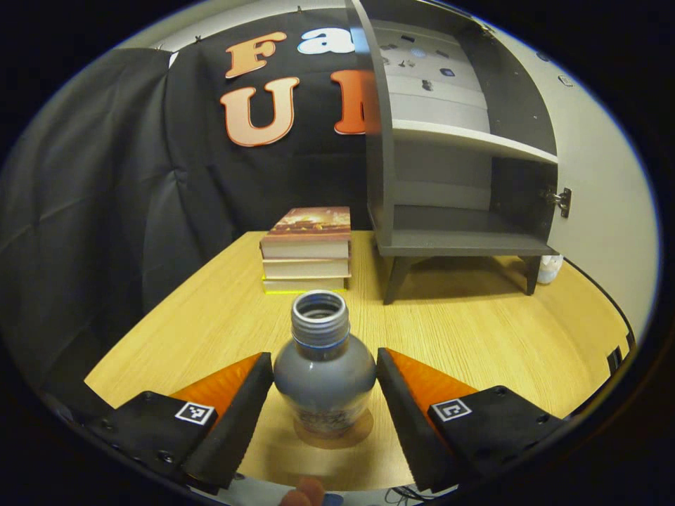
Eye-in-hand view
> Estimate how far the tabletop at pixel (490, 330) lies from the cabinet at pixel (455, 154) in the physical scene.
47.6 centimetres
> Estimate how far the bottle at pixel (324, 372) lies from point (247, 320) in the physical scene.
32.8 centimetres
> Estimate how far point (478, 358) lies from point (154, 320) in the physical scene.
63.5 centimetres
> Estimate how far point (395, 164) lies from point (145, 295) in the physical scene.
103.6 centimetres
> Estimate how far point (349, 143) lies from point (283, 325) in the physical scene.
67.7 centimetres
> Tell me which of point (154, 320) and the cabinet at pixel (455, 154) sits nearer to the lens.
Point (154, 320)
